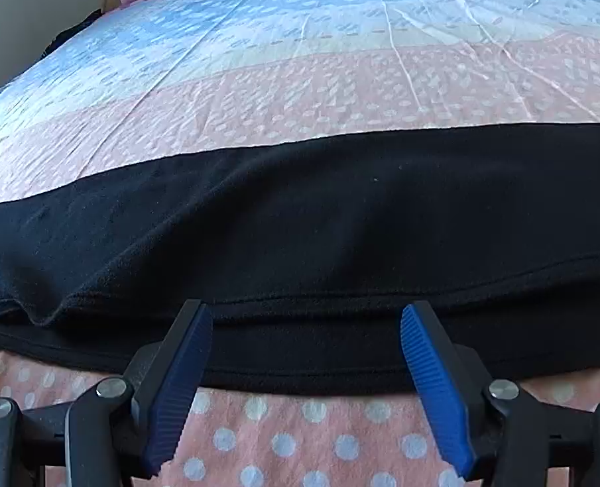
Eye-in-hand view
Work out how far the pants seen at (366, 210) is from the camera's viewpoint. Around 19.3 centimeters.
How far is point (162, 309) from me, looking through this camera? Around 19.3 centimeters.
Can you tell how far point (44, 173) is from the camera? Around 38.4 centimeters.
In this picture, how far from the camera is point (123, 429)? Around 6.8 centimeters.
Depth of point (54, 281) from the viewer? Around 22.6 centimeters.
